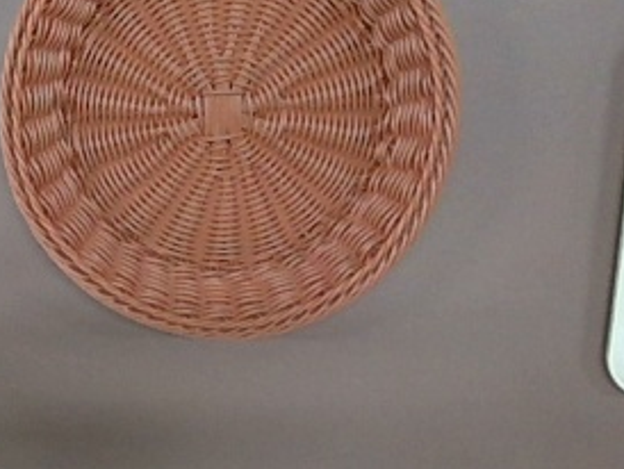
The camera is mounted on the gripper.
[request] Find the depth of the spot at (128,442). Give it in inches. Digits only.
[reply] 25.7
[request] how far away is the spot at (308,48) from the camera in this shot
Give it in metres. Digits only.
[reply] 0.609
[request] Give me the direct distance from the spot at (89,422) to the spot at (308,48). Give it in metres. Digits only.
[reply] 0.314
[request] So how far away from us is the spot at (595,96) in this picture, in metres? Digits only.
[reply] 0.654
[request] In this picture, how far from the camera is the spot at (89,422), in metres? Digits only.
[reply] 0.647
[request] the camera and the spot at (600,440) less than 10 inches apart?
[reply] No
